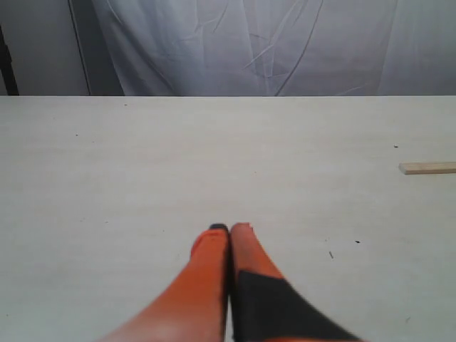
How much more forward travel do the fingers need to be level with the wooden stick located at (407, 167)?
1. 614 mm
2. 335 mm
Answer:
2. 335 mm
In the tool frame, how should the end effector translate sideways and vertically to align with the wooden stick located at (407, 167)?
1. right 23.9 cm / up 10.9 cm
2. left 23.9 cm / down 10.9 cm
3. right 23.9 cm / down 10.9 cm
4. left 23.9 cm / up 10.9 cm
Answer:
3. right 23.9 cm / down 10.9 cm
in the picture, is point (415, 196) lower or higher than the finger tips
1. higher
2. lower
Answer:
1. higher
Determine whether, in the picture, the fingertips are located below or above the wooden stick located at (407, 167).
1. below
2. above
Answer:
1. below
